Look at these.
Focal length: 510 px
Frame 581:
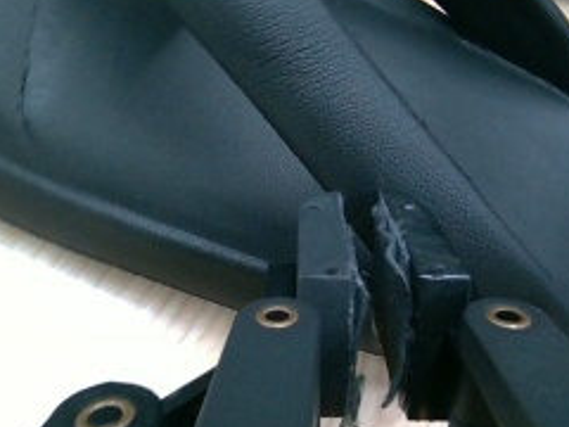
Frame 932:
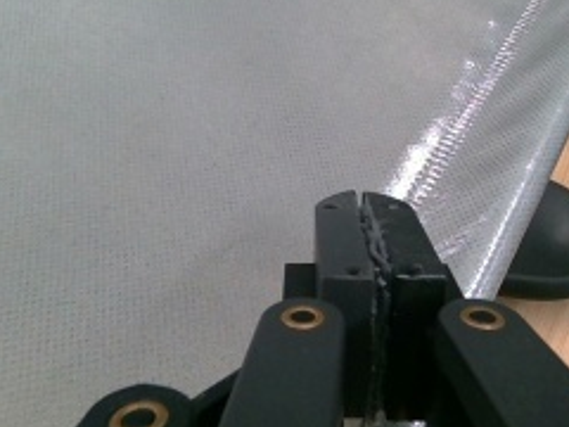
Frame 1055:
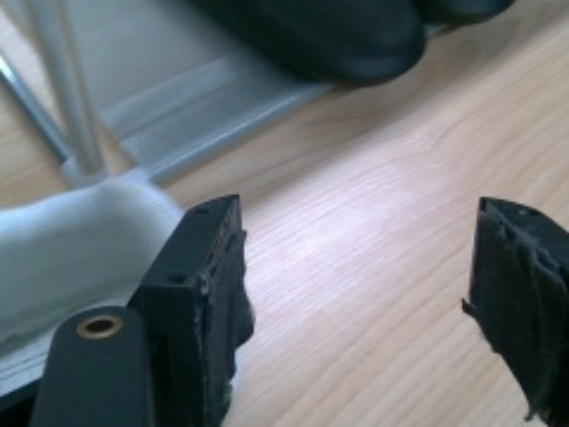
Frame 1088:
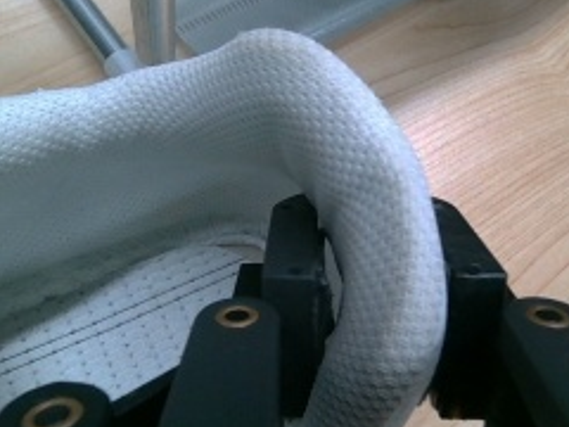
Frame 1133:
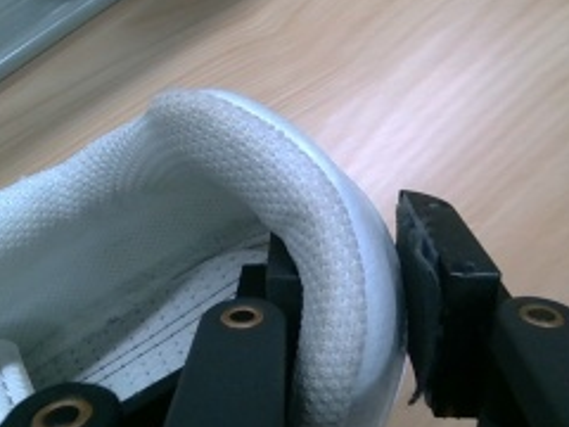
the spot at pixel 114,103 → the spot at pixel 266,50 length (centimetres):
7.0
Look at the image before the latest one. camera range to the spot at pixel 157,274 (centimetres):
14.1
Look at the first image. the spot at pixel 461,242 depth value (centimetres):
9.0
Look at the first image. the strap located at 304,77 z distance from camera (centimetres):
8.6
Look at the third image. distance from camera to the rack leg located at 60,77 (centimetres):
16.3
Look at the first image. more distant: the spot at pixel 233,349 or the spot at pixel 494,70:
spot at pixel 494,70
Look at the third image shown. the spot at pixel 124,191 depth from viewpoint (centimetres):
14.8
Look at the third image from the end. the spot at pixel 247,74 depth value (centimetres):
26.9
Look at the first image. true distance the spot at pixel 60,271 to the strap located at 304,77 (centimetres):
8.0
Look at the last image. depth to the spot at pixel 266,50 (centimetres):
23.2
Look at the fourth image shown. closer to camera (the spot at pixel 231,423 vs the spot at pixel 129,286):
spot at pixel 231,423
